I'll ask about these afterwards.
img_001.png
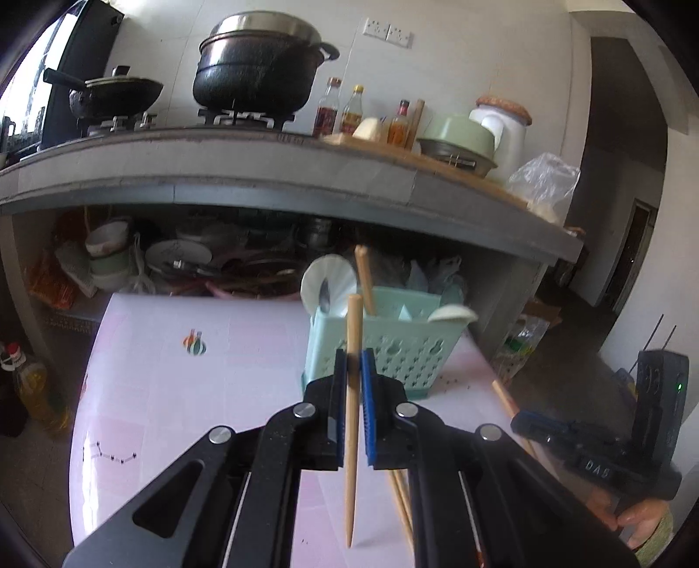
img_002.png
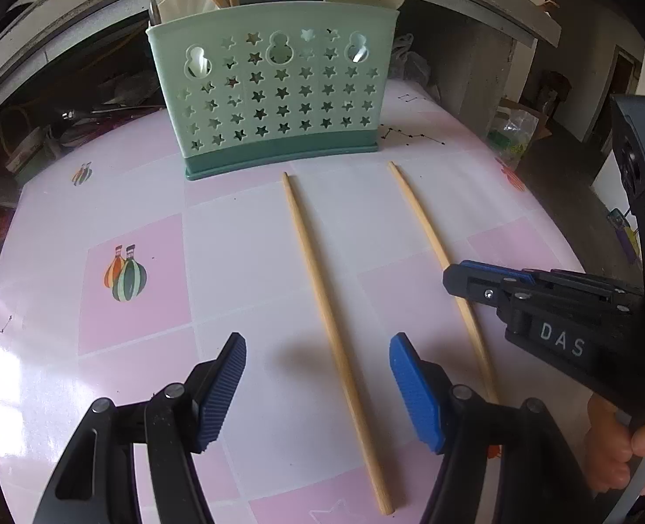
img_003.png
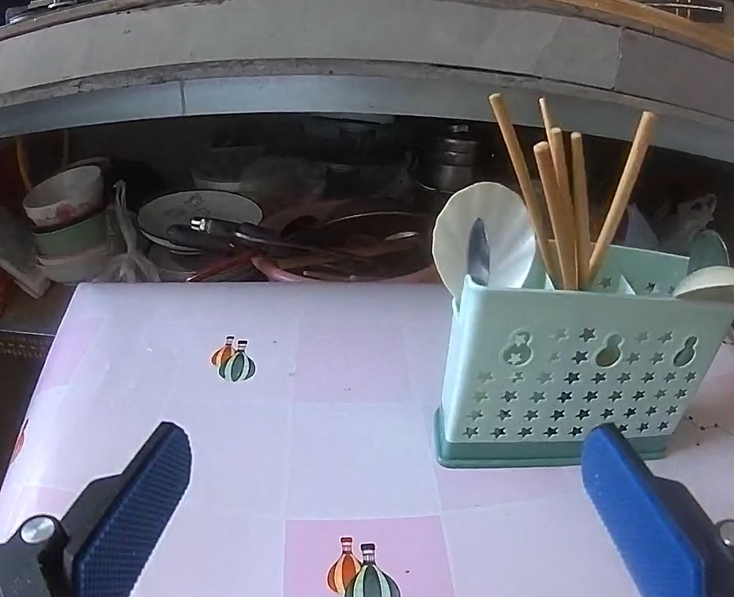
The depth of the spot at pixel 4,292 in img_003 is 64.4 cm.
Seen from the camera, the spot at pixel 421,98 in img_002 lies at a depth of 34.3 cm.
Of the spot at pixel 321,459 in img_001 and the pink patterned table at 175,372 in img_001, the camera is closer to the spot at pixel 321,459 in img_001.
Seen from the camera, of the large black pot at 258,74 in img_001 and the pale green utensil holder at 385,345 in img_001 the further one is the large black pot.
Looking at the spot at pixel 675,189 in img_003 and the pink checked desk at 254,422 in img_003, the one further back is the spot at pixel 675,189 in img_003.
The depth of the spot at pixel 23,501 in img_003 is 25.1 cm.
